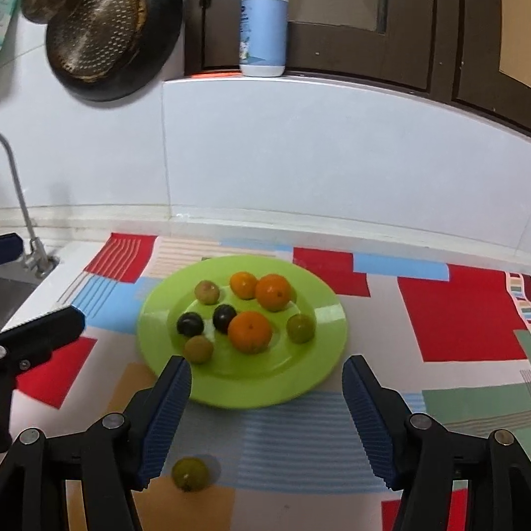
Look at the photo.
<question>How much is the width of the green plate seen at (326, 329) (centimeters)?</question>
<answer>21.3</answer>
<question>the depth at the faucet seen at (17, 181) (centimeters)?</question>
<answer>31.6</answer>
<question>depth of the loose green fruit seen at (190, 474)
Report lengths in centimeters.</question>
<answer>17.6</answer>
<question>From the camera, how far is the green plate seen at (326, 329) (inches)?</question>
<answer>12.0</answer>
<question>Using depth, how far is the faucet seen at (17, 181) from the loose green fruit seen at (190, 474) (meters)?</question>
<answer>0.436</answer>
